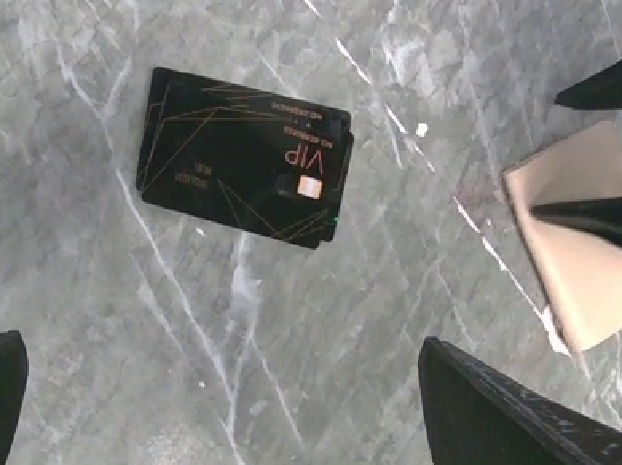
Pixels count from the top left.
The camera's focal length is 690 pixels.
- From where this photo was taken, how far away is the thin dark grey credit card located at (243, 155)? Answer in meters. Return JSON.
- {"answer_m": 0.306}
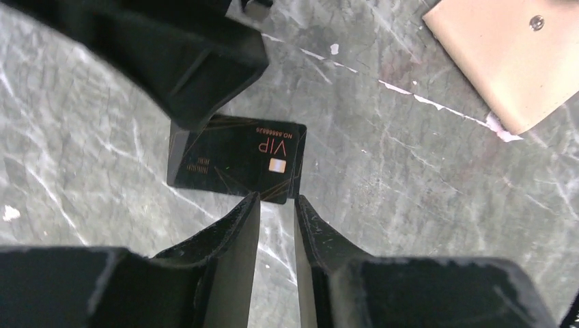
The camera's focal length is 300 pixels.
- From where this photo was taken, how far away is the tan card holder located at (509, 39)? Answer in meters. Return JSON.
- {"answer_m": 0.186}
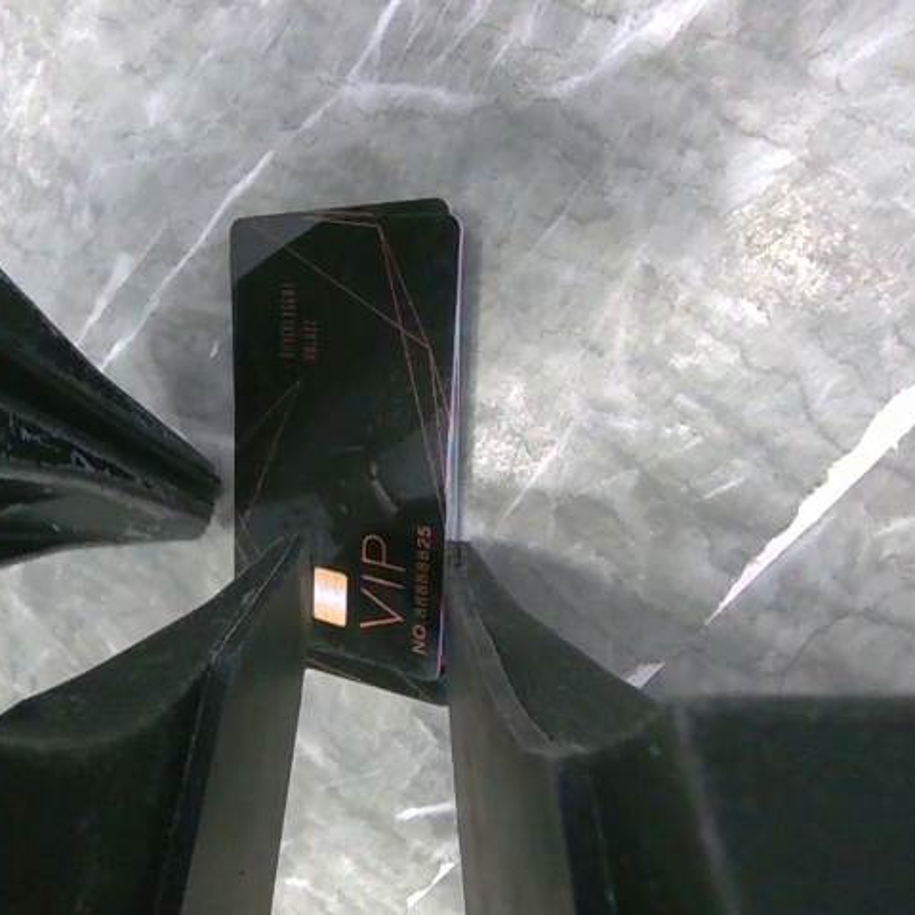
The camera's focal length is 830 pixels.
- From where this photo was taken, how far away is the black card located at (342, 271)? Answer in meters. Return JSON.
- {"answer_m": 0.157}
